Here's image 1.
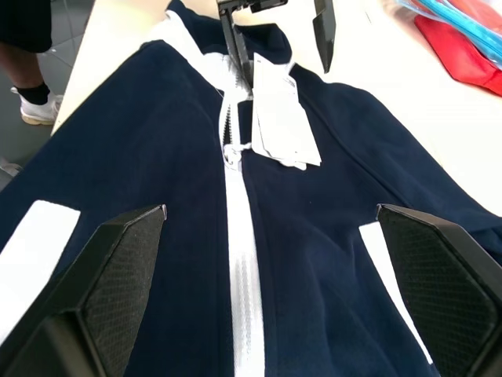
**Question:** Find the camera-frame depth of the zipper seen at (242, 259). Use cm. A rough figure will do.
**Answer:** about 17 centimetres

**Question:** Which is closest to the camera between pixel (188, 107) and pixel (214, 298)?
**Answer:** pixel (214, 298)

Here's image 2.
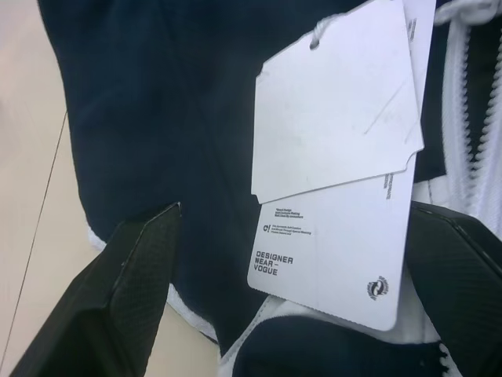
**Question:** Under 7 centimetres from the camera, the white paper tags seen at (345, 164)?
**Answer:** nope

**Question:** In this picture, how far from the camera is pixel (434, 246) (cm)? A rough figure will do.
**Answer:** about 8 centimetres

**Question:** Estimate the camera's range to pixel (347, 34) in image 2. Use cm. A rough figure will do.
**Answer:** about 11 centimetres

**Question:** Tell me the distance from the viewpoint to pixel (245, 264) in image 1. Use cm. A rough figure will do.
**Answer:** about 17 centimetres

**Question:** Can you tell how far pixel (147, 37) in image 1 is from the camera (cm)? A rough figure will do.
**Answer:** about 27 centimetres

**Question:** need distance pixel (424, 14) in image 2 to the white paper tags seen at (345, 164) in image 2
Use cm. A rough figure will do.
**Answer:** about 5 centimetres

